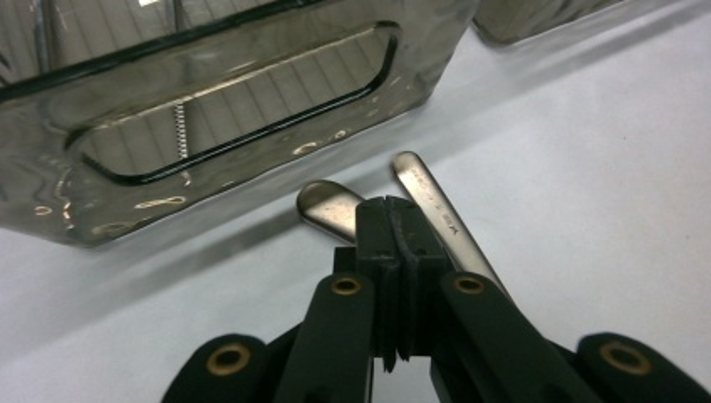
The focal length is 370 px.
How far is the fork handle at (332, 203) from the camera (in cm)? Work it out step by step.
True size: about 1.8 cm
Edge pixels: (320, 228), (341, 186)
Apparent size = sqrt((341 - 320)^2 + (228 - 186)^2) = 47 px
Distance = focal length * true size / apparent size = 370 * 1.8 / 47 = 14.2 cm
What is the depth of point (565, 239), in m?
0.14
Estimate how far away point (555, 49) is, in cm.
17.2
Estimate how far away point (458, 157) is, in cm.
15.0
